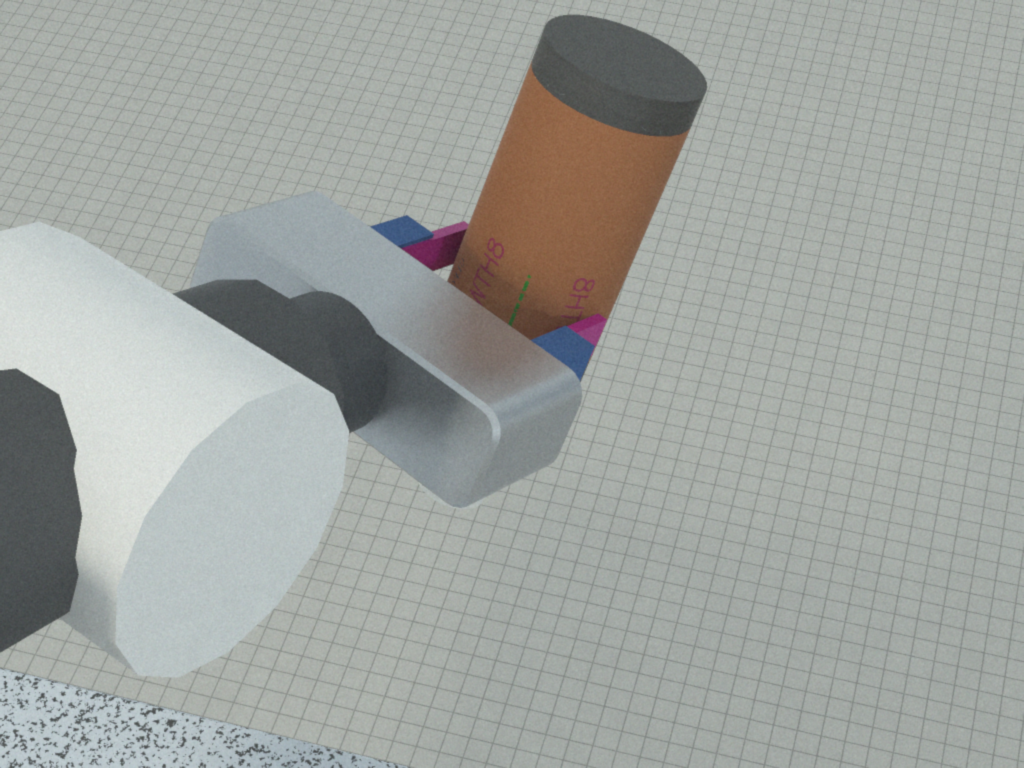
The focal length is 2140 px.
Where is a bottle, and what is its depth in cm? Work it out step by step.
Pixel: (576, 175)
Edge pixels: (498, 148), (652, 213)
Apparent size = √((652 - 498)² + (213 - 148)²) = 167 px
Actual size ≈ 6.5 cm
Distance = focal length · actual size / apparent size = 2140 · 6.5 / 167 = 83.3 cm
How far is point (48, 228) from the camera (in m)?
0.686
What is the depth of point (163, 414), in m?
0.621
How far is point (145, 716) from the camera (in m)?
1.055
